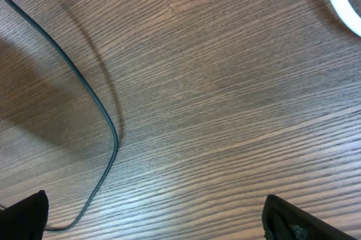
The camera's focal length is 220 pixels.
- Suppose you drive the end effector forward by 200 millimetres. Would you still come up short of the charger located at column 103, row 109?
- No.
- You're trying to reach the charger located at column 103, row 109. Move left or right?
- Left.
